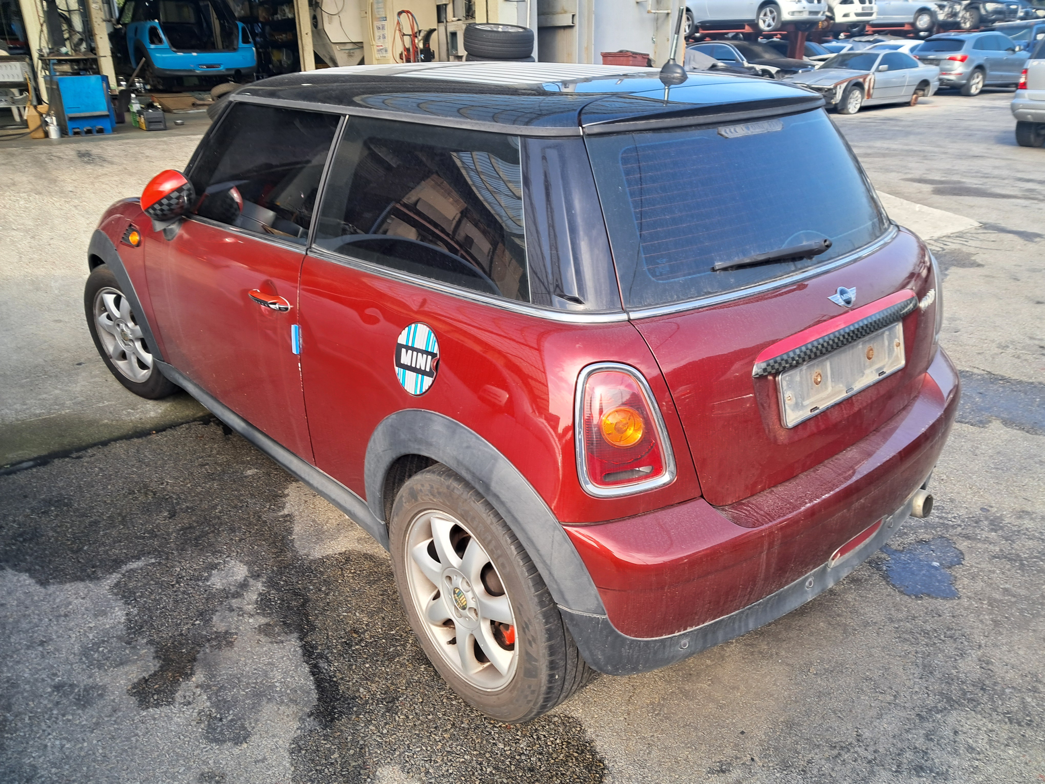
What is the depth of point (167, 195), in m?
2.55
